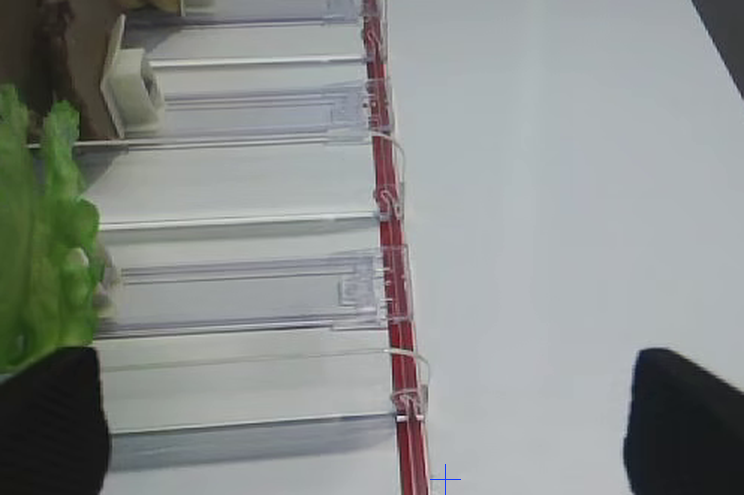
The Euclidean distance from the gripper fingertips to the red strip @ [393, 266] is 220 mm.
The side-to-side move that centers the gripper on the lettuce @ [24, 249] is 118 mm to the left.
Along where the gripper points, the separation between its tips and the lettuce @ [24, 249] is 128 mm.
